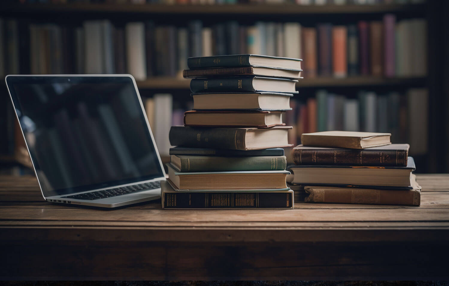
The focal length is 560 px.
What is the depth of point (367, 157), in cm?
99.5
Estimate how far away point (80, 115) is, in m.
1.108
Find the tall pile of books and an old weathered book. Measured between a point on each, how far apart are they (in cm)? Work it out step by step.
Tall pile of books: pixel (232, 135), depth ≈ 97.7 cm
Old weathered book: pixel (225, 198), depth ≈ 97.2 cm
Offset in the image plane ≈ 11.0 cm
Depth offset = 97.7 − 97.2 = 0.5 cm
Total distance = √(offset in the image plane² + depth offset²) = √(11.0² + 0.5²) = 11.0 cm
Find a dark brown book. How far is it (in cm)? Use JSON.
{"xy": [241, 72], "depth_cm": 100.4}
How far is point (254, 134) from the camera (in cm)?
99.2
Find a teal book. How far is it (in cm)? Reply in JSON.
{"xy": [227, 163], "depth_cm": 98.5}
